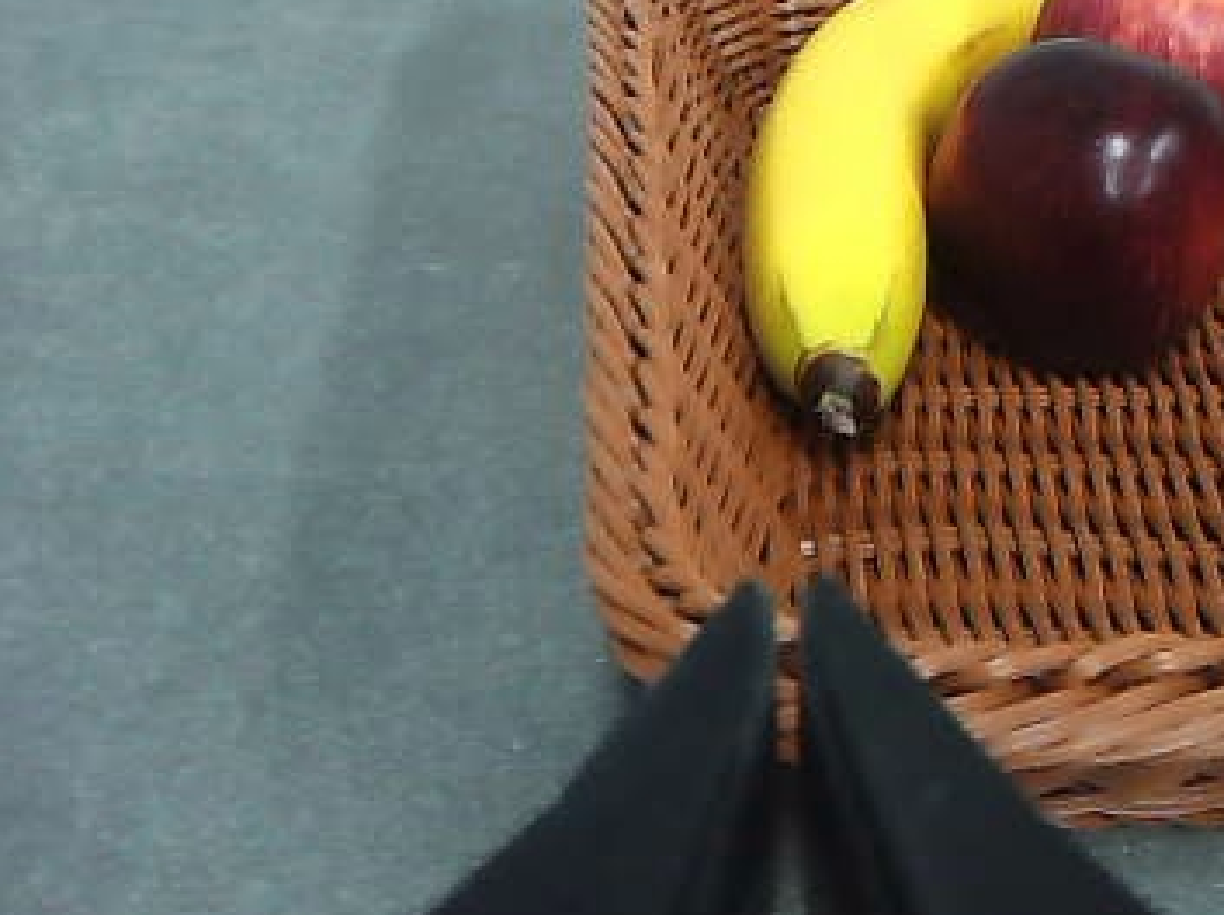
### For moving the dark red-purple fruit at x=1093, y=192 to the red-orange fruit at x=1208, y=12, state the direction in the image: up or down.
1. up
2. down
1. up

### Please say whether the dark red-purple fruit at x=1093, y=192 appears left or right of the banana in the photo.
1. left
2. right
2. right

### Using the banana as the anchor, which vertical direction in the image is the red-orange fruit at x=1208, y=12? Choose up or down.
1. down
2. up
2. up

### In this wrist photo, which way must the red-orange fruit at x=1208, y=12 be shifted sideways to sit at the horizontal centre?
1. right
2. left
2. left

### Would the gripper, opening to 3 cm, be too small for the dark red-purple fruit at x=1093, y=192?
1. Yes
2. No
1. Yes

